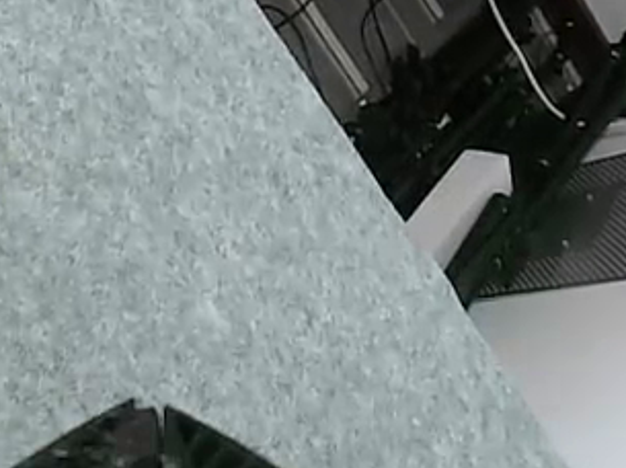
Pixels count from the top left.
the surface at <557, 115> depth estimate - 152.2 cm
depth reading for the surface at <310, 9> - 141.8 cm
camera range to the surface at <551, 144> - 147.6 cm
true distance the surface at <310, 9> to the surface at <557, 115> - 42.4 cm
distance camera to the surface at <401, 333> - 42.3 cm
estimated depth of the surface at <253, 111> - 39.5 cm
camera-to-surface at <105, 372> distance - 33.2 cm
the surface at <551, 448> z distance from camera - 46.9 cm
